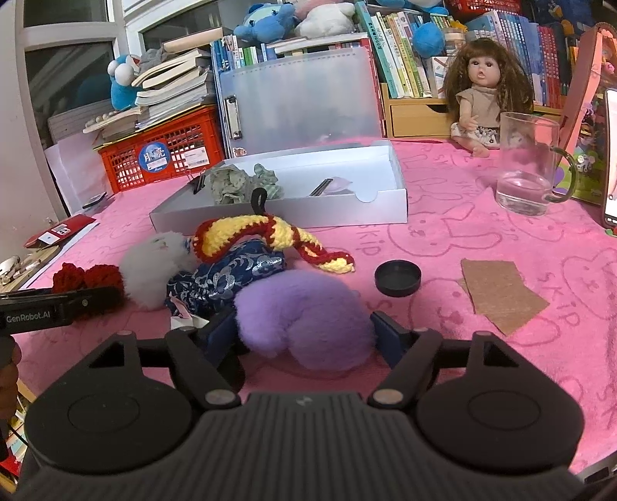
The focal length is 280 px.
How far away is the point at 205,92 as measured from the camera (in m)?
0.54

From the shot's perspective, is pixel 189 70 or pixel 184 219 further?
pixel 189 70

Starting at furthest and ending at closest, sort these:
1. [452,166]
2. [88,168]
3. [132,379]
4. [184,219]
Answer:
[88,168]
[452,166]
[184,219]
[132,379]

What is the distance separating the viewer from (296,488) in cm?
3.2

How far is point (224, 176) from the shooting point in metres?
0.34

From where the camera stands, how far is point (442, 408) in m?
0.05

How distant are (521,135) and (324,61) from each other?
1.431 feet

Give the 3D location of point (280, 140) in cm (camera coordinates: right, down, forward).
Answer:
(-5.1, -22.4, 58.8)

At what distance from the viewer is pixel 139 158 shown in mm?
646

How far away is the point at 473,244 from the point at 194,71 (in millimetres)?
622

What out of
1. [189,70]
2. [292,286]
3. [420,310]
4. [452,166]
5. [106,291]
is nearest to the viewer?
[292,286]

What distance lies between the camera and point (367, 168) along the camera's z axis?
0.41m

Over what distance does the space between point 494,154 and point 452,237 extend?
31.5 cm

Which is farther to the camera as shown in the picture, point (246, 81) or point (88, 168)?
point (88, 168)

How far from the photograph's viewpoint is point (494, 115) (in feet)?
1.38

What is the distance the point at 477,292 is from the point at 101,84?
41.16 inches

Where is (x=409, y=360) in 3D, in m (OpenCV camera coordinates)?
(0.029, 0.032, 0.072)

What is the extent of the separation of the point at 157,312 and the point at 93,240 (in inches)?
12.07

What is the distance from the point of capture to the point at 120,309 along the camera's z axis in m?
0.22

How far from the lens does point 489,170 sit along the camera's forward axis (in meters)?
0.36

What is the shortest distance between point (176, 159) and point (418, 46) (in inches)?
24.42

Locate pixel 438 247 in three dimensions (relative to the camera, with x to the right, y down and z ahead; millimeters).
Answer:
(113, 2, 225)

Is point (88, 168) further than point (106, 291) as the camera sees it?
Yes
